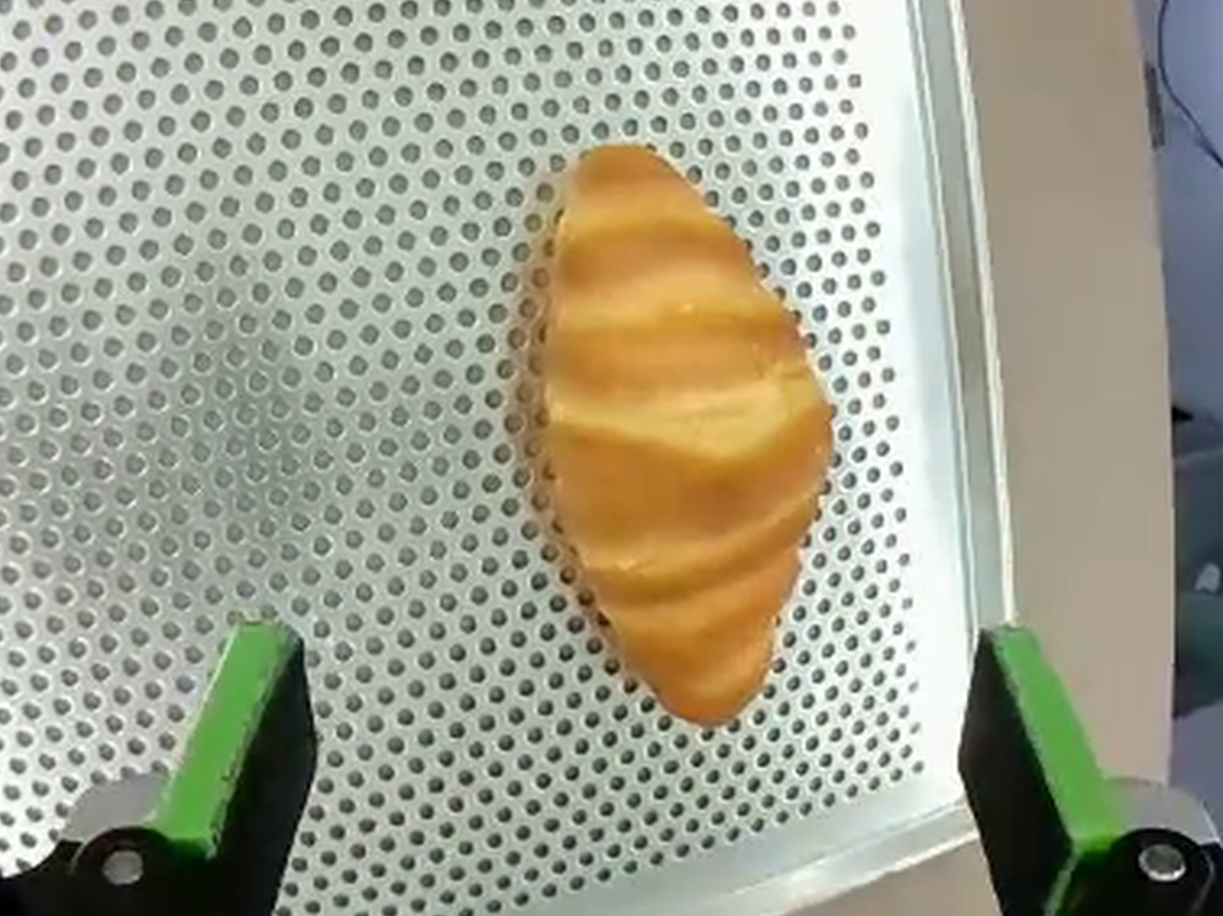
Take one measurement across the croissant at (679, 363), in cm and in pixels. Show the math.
Physical size: about 13.5 cm
Edges: (679, 169), (679, 716)
Size in the image = 716 - 169 = 547 px
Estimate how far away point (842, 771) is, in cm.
33.4
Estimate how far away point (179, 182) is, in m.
0.261
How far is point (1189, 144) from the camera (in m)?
1.535
